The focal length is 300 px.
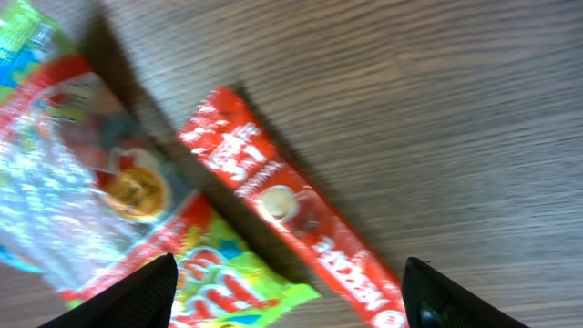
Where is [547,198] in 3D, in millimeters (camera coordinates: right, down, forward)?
(112, 15, 127)

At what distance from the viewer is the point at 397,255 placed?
146mm

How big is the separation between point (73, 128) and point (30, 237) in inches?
2.20

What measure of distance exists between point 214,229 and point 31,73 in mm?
91

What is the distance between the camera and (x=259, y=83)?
4.93 inches

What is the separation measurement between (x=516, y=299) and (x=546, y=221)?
0.044m

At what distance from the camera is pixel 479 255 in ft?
0.460

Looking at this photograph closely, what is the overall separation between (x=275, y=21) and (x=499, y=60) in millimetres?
88

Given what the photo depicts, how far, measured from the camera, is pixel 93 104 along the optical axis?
0.381 feet

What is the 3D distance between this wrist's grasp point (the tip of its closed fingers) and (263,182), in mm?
48

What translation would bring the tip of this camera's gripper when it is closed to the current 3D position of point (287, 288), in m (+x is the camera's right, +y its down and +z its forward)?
(-0.001, 0.028, 0.052)

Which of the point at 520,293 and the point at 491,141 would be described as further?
the point at 520,293

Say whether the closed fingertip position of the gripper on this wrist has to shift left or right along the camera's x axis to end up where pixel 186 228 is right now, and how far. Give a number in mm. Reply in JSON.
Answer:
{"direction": "left", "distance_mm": 44}

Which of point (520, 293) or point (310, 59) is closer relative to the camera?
point (310, 59)

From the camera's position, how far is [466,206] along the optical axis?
13.3 centimetres

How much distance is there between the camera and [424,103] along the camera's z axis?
120 millimetres

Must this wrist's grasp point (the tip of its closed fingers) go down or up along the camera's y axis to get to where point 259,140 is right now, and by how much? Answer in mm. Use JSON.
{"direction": "up", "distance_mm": 44}

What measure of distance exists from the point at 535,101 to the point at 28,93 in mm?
193

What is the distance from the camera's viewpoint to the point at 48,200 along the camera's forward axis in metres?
0.118

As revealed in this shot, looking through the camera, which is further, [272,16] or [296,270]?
[296,270]

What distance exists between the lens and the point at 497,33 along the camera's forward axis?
0.357 feet

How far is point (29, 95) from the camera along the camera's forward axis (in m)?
0.108

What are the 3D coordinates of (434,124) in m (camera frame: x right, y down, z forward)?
(0.060, -0.016, 0.122)

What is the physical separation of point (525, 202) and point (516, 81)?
54 millimetres

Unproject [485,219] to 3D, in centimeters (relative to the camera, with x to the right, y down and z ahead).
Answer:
(9.0, 2.6, 13.4)
